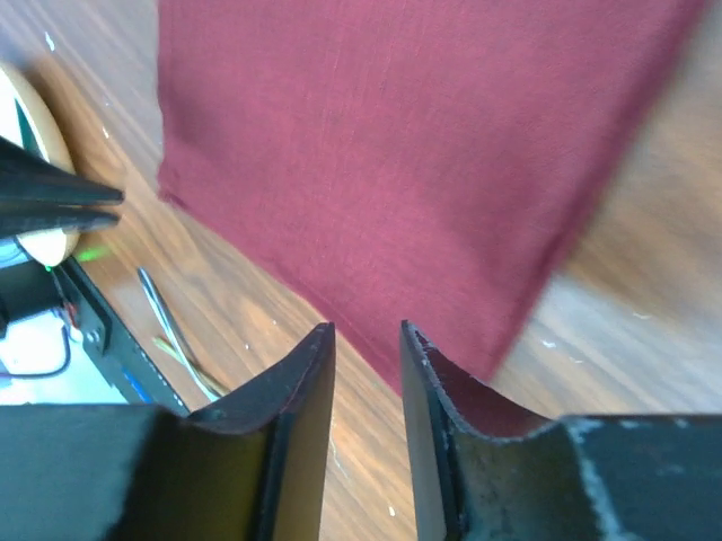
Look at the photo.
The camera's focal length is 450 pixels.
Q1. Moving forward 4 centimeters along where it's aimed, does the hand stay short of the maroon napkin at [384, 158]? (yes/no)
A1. yes

